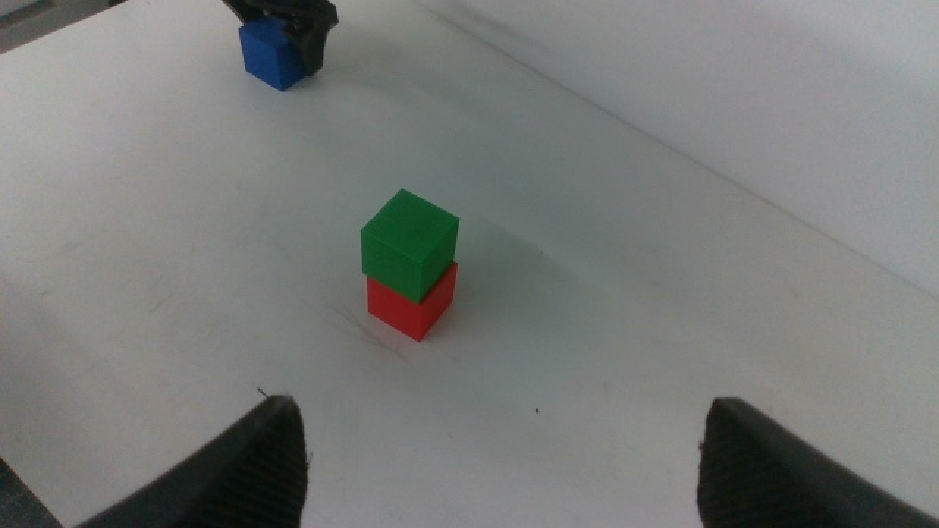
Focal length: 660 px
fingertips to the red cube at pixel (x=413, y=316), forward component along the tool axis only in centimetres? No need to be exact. 35 centimetres along the approach axis.
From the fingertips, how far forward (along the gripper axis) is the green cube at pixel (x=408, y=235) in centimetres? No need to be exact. Approximately 33 centimetres.
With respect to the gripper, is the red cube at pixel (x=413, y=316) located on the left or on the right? It's left for the red cube at pixel (x=413, y=316).
